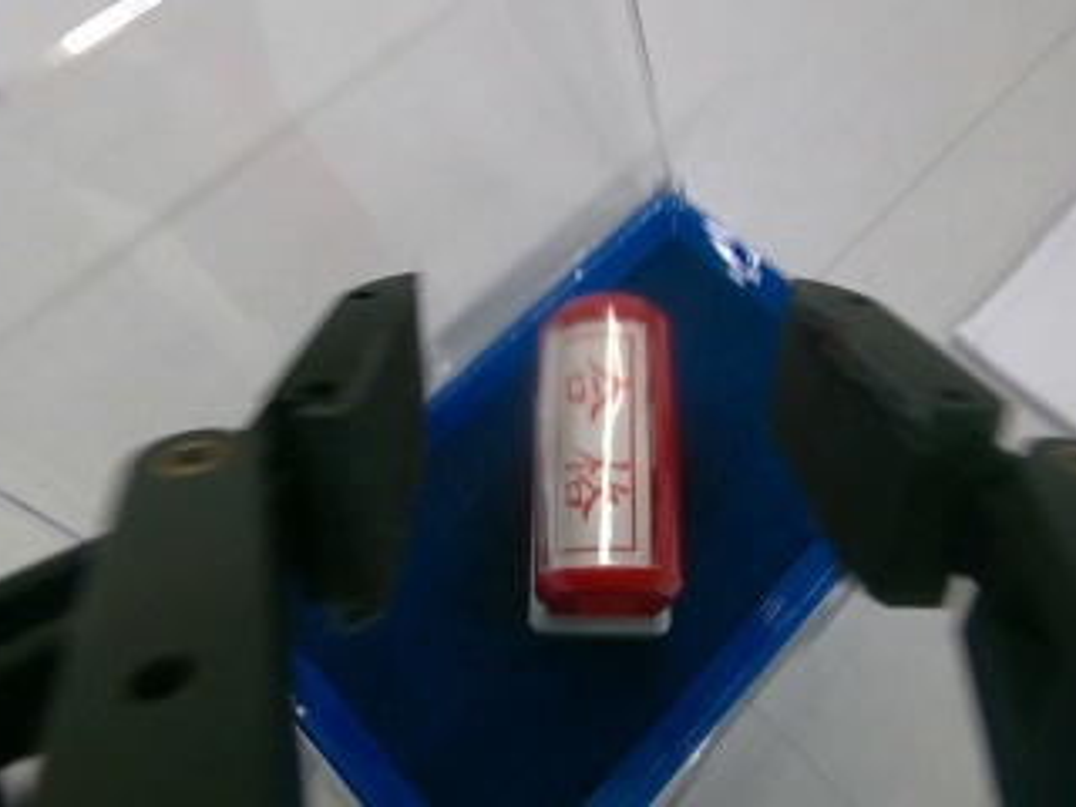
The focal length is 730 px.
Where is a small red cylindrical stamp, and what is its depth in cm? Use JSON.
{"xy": [606, 462], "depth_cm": 11.5}
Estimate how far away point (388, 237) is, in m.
0.18
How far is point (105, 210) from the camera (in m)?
0.19
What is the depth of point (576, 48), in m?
0.21
